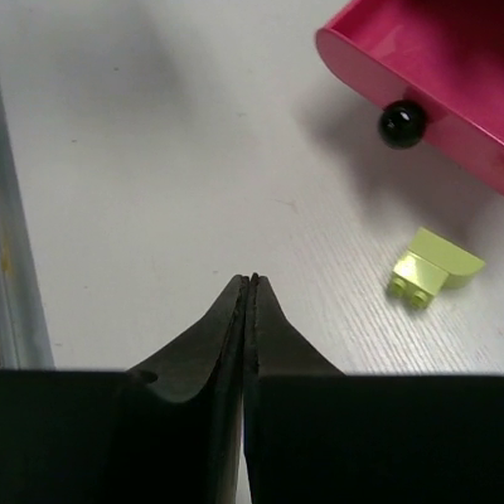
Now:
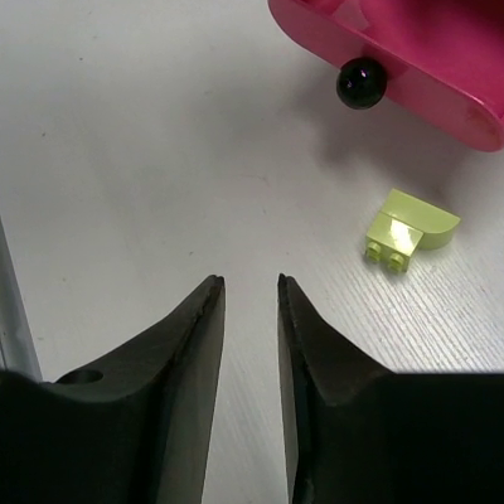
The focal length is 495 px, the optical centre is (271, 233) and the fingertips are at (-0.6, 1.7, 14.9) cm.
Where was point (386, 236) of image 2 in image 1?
[411, 273]
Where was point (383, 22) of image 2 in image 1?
[424, 65]
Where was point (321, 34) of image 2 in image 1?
[366, 74]
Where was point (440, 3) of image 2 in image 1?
[479, 53]
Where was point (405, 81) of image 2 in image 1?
[443, 125]
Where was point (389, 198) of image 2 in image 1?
[417, 236]
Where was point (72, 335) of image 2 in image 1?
[90, 344]
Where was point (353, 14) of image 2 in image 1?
[395, 55]
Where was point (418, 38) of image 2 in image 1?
[458, 85]
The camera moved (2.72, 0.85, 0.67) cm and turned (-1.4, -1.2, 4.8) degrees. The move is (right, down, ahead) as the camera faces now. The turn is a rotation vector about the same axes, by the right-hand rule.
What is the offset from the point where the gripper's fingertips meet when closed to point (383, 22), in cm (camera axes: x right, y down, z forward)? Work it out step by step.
In image 1: (424, 65)
Lens distortion: small
Without the rotation = (424, 65) rotated by (1.4, 1.2, -4.8) degrees = (421, 37)
Disparity in x = 421 - 383 = 38 px
Pixels from centre = 421 - 271 = 150 px
Depth = (focal length × move right - pixels from centre × move ahead) / disparity = (495 × 2.72 - 150 × 0.67) / 38 = (1346.4 - 100.5) / 38 = 1245.9 / 38 = 32.8 cm
Right of the camera = (x - centre x) × depth / focal length = (383 - 271) × 32.8 / 495 = 7.4 cm
Down from the camera = (y - centre y) × depth / focal length = (22 - 233) × 32.8 / 495 = -14.0 cm
From the fingertips = (right, down, depth) - fingertips = (7.4, -14.0, 32.8) - (-0.6, 1.7, 14.9) = (8.0, -15.7, 17.9) cm
Is that point where the fingertips would close? no
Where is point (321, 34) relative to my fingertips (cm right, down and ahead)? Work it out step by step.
In image 1: (366, 74)
Lens distortion: small
Without the rotation = (366, 74) rotated by (1.4, 1.2, -4.8) degrees = (363, 52)
Disparity in x = 363 - 321 = 42 px
Pixels from centre = 363 - 271 = 92 px
Depth = (focal length × move right - pixels from centre × move ahead) / disparity = (495 × 2.72 - 92 × 0.67) / 42 = (1346.4 - 61.64) / 42 = 1284.76 / 42 = 30.6 cm
Right of the camera = (x - centre x) × depth / focal length = (321 - 271) × 30.6 / 495 = 3.1 cm
Down from the camera = (y - centre y) × depth / focal length = (34 - 233) × 30.6 / 495 = -12.3 cm
From the fingertips = (right, down, depth) - fingertips = (3.1, -12.3, 30.6) - (-0.6, 1.7, 14.9) = (3.7, -14.0, 15.7) cm
Is that point where the fingertips would close? no
